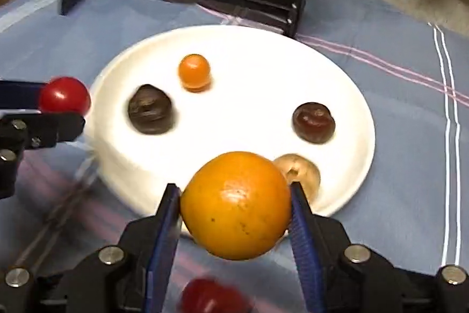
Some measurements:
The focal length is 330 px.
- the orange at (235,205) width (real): 36 millimetres
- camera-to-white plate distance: 356 millimetres
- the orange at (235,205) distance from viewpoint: 97 millimetres
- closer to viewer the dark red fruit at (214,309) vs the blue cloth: the dark red fruit
